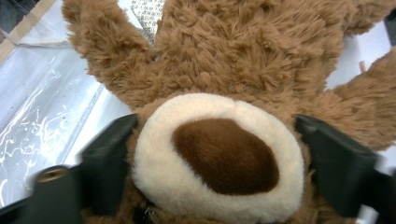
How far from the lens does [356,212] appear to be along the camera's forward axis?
0.063 meters

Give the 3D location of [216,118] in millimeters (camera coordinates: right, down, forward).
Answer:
(7, 3, 75)

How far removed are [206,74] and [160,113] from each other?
0.044m

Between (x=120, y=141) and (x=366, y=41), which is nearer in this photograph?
(x=120, y=141)

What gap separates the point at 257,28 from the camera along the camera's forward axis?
0.107 metres

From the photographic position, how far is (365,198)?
6.2 cm

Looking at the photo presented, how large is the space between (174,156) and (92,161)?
0.98 inches

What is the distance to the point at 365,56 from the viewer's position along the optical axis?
201mm

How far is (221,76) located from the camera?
4.71 inches

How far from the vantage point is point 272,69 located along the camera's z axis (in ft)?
0.332

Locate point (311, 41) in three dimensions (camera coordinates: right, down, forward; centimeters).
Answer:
(5.8, -3.6, 10.3)

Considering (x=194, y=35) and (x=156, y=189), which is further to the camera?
(x=194, y=35)

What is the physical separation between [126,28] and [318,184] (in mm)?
116

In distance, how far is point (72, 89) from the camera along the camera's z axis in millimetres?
252

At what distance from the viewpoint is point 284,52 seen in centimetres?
10.1

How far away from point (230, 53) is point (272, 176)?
0.076 meters

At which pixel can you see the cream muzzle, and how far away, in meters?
[156, 161], 0.069 meters

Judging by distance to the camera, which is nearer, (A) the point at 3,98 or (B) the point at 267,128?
(B) the point at 267,128
